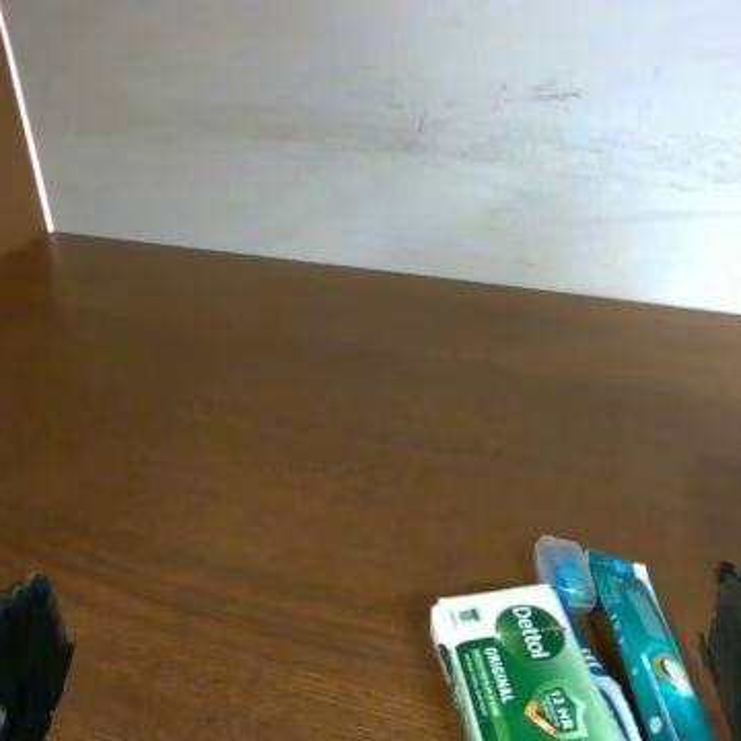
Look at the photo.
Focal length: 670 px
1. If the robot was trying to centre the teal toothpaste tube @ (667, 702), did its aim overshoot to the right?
No.
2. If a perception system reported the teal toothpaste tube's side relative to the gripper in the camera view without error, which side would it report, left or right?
Right.
